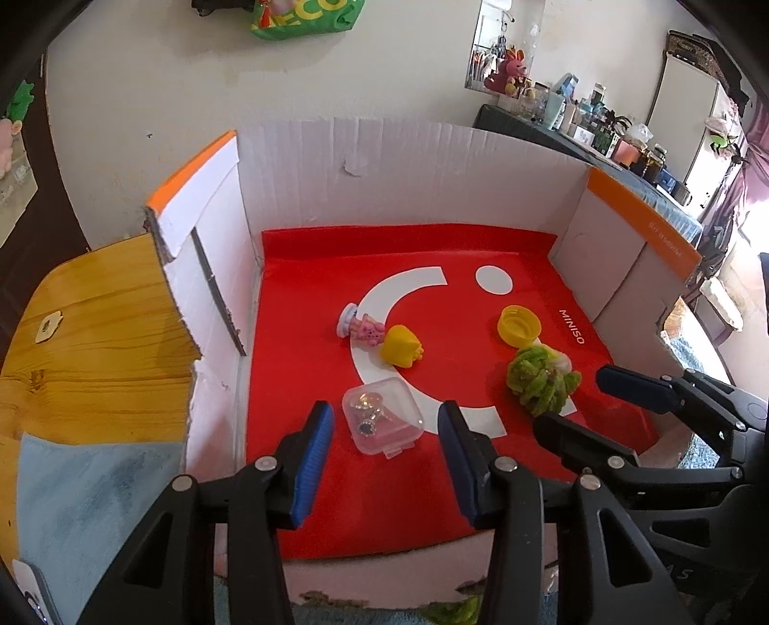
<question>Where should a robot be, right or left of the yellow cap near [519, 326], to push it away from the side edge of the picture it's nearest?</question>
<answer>Right.</answer>
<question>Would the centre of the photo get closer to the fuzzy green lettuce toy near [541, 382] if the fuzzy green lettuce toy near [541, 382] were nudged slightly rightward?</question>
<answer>No.</answer>
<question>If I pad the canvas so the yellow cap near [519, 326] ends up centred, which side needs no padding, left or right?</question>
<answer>Left.</answer>
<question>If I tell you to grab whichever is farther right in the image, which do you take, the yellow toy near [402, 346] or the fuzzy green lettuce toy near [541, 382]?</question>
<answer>The fuzzy green lettuce toy.</answer>
